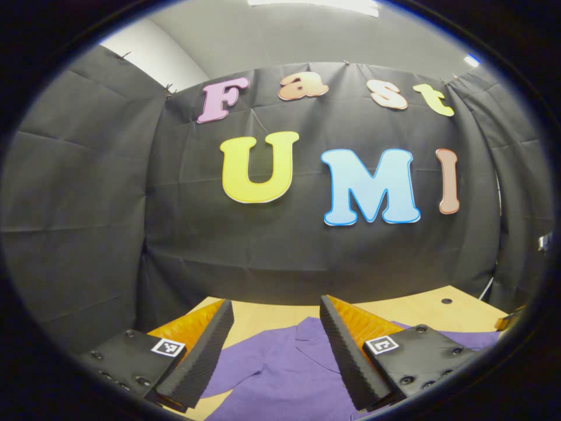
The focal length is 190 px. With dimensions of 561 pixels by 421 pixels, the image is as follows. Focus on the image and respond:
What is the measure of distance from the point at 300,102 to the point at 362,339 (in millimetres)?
993

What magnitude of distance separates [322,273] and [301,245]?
0.503 feet

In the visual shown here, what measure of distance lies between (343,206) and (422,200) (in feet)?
1.197

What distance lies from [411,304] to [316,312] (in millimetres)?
409

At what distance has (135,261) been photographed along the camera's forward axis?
778mm

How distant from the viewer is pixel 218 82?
0.917 metres

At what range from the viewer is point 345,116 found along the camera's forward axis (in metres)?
0.705

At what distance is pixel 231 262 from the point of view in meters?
0.743

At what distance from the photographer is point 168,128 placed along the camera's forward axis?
36.03 inches

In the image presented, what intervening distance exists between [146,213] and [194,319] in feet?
3.411

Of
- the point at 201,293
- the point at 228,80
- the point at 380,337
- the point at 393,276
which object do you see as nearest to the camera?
the point at 380,337

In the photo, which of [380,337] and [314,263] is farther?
[314,263]

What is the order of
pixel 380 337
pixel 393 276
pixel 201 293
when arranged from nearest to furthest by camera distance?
pixel 380 337
pixel 393 276
pixel 201 293

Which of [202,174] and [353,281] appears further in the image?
[202,174]

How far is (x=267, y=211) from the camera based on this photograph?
735mm

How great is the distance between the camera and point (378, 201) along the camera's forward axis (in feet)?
2.115

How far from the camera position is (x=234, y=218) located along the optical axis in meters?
0.757

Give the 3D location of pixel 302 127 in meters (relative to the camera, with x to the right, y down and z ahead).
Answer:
(0.103, -0.423, 0.763)

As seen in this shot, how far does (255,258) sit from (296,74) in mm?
1153

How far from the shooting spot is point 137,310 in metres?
0.683

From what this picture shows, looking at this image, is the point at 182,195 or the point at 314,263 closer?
the point at 314,263

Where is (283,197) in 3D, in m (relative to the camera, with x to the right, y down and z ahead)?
(0.010, -0.059, 0.729)

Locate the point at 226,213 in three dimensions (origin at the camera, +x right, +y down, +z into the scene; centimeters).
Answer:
(-22.8, 1.2, 76.6)
